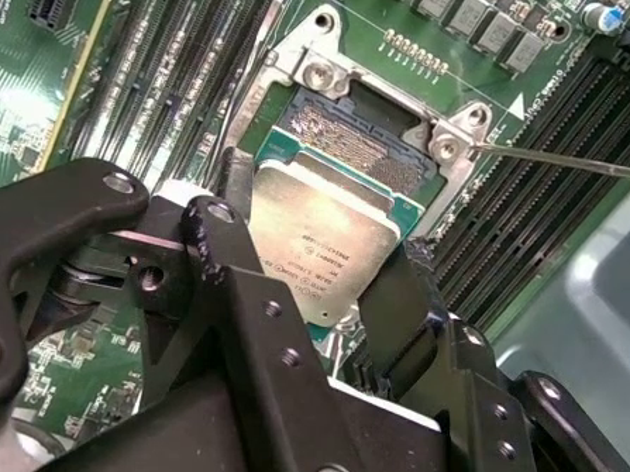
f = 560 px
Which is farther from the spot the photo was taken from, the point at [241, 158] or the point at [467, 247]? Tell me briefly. The point at [467, 247] is further.
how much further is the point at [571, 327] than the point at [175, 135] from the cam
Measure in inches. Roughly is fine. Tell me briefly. The point at [571, 327] is farther by 1 in.
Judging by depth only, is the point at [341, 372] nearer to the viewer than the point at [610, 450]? Nope
